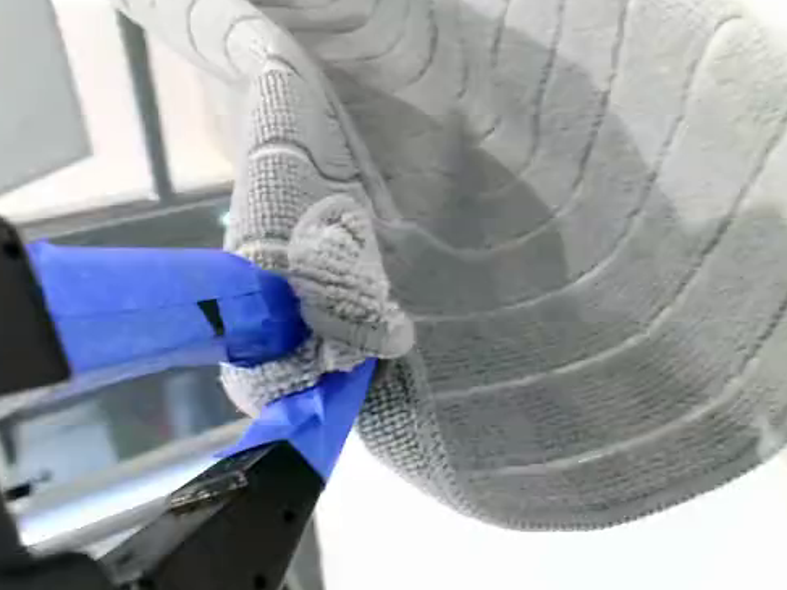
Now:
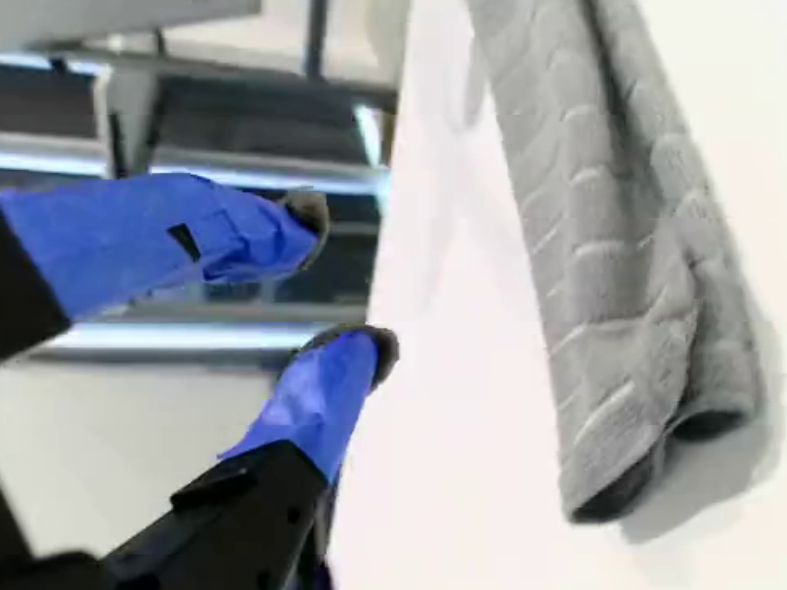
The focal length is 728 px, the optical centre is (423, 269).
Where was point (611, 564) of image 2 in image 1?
[753, 551]
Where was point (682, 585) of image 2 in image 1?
out of view
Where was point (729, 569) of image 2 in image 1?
out of view
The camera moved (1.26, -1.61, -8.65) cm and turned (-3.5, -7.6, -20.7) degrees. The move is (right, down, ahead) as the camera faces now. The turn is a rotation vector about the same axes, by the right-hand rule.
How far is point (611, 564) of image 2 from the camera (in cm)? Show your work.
Same point in image 1: (753, 551)
Lens distortion: small
Without the rotation = (753, 551) rotated by (3.5, 7.6, 20.7) degrees = (743, 635)
Parallax in x = 743 - 611 = 132 px
Pixels from centre = 743 - 423 = 320 px
Depth = (focal length × move right - pixels from centre × move ahead) / parallax = (728 × 1.26 - 320 × (-8.65)) / 132 = (917.28 - (-2768)) / 132 = 3685.28 / 132 = 27.9 cm
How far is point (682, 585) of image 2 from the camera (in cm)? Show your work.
Same point in image 1: out of view, so can't triangulate
Depth by eye ≈ 23.5 cm
